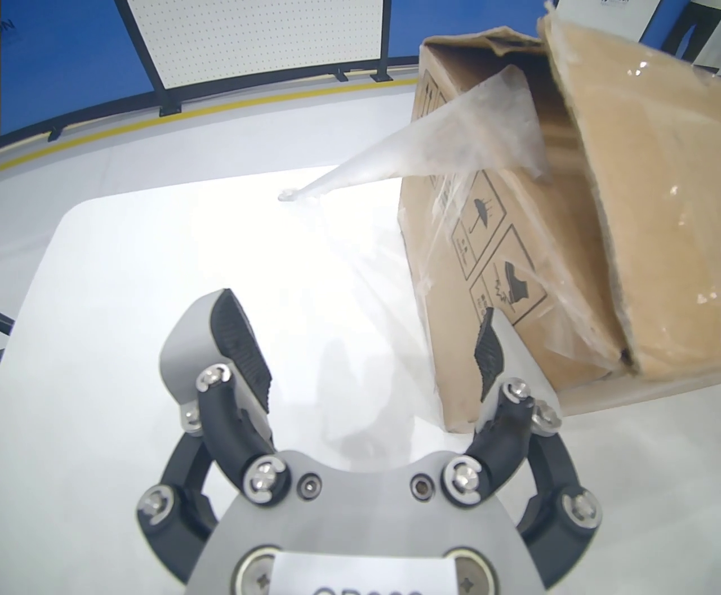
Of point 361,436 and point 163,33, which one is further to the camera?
point 163,33

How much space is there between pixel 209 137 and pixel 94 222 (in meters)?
1.61

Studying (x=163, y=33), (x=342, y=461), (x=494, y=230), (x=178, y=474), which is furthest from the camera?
(x=163, y=33)

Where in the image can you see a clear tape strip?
(450,146)

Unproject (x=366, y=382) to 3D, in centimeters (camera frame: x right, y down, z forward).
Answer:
(0.0, 6.8, 21.8)

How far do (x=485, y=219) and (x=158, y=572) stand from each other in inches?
11.11

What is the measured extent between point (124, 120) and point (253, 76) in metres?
0.89

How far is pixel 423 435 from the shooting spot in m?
0.20

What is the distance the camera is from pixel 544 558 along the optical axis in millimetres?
58

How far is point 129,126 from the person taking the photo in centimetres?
157.1

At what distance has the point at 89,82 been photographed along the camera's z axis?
139.2 centimetres

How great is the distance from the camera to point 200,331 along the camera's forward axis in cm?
8.1

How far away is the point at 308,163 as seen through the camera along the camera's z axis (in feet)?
4.61

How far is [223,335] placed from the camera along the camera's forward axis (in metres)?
0.09

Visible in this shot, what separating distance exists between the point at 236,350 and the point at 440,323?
0.15 metres

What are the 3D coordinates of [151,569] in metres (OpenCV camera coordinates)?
(-0.137, 0.171, 0.151)

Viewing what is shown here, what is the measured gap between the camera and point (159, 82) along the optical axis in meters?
1.55

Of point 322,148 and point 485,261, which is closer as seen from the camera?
point 485,261
